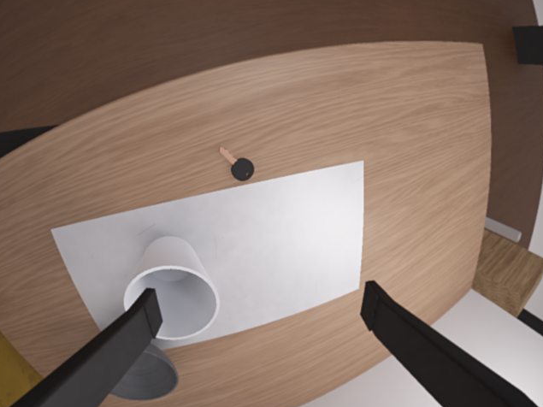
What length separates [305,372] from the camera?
0.478 meters

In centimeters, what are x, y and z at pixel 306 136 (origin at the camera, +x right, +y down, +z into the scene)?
(4.3, -8.1, 31.8)

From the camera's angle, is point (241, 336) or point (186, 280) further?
point (241, 336)

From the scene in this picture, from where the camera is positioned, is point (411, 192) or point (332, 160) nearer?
point (332, 160)

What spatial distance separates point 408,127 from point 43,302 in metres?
0.596

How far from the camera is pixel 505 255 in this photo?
1060 millimetres

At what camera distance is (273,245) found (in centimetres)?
34.8

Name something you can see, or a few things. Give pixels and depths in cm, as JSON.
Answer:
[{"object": "key", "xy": [239, 166], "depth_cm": 29.7}, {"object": "cup", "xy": [175, 288], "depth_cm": 30.0}, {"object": "bowl", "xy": [148, 377], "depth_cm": 33.2}]

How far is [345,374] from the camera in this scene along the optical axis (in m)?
0.542

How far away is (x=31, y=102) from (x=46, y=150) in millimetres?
802

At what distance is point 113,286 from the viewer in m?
0.289

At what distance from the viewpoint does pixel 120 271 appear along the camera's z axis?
28.7 centimetres

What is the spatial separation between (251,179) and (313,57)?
0.167m

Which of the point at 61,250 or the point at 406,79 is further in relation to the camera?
the point at 406,79

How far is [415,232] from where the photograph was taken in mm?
452

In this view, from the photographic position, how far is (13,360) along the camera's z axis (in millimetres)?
329

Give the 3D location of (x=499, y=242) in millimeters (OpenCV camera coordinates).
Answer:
(1325, 234, 1158)

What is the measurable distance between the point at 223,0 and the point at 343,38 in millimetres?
522
